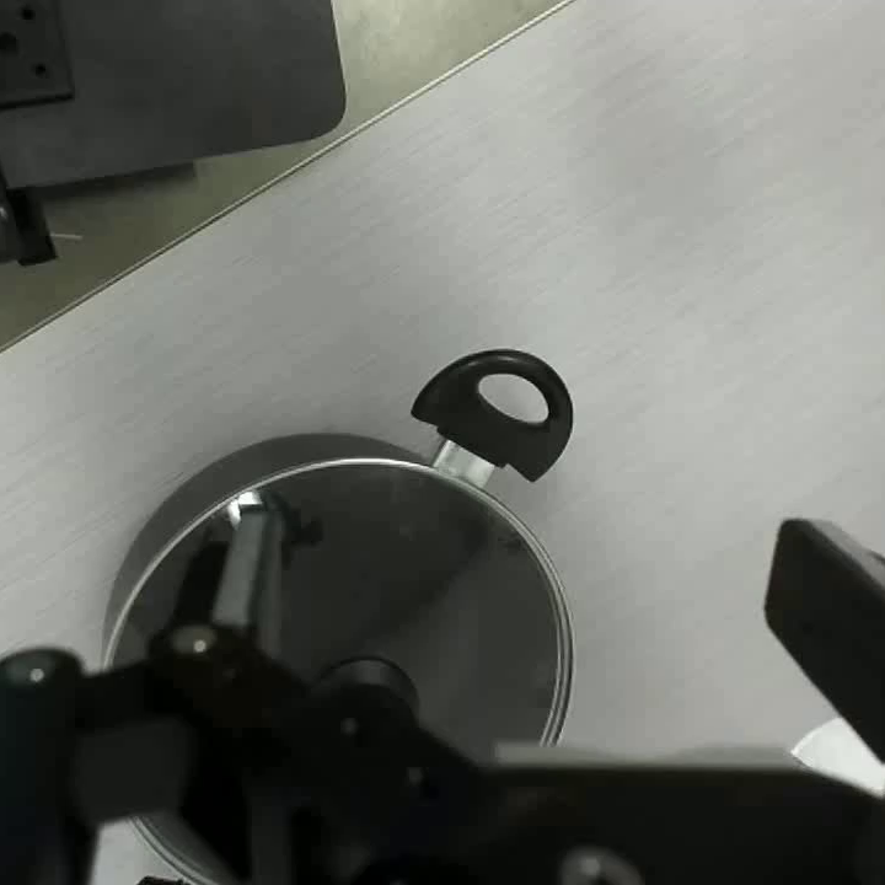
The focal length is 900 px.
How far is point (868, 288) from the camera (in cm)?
60.9
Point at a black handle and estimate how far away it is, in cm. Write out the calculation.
Position in the image: (486, 439)
Endpoints: (442, 371), (568, 439)
Size in pixels = sqrt((568 - 442)^2 + (439 - 371)^2) = 143 px
True size: about 7.4 cm
Depth = focal length * true size / size in pixels = 900 * 7.4 / 143 = 46.6 cm
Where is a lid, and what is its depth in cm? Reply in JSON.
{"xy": [467, 591], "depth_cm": 46.5}
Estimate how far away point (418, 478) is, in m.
0.438
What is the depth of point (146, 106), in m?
0.464
